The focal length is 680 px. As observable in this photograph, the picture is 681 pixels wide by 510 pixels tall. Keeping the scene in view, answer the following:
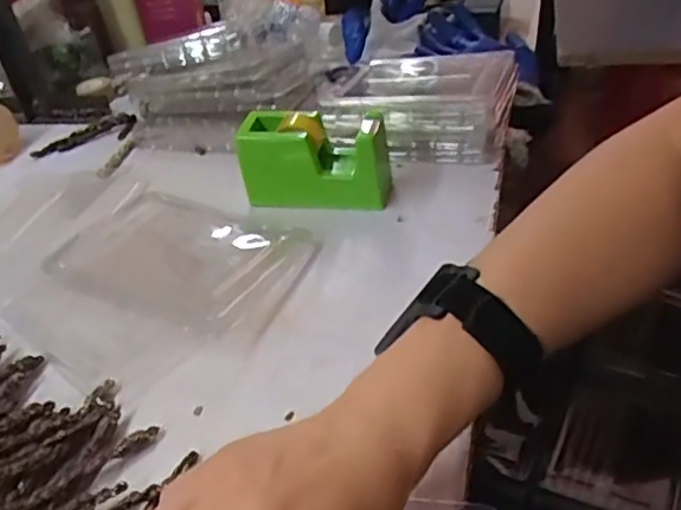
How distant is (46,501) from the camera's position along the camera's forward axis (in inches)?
15.13

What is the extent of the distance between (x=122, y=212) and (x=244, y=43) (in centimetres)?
29.1

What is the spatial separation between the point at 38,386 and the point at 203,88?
393 mm

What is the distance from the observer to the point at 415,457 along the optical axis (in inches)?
12.31

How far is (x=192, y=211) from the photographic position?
59.9 centimetres

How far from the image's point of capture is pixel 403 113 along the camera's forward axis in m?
0.645

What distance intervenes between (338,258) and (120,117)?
41.8 centimetres

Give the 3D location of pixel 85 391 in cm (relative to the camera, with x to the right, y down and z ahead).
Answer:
(-17.8, 9.5, 46.8)

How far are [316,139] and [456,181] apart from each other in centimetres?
14.0

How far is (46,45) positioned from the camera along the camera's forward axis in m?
0.862

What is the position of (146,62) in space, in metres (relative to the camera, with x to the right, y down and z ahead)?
(-0.237, -0.236, 0.814)

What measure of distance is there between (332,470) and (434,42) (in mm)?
629

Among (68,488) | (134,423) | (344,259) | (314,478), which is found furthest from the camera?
(344,259)

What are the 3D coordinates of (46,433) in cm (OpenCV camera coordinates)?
(-18.3, 11.2, 41.8)

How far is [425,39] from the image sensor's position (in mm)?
821

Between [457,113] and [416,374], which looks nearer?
[416,374]

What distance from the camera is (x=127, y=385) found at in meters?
0.462

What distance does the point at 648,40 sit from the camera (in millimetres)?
1143

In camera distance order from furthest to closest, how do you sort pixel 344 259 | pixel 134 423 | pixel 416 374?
pixel 344 259 > pixel 134 423 > pixel 416 374

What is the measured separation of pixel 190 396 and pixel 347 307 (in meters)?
0.133

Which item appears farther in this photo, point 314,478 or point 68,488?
point 68,488

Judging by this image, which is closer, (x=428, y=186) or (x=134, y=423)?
(x=134, y=423)

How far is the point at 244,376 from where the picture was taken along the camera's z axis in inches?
17.97
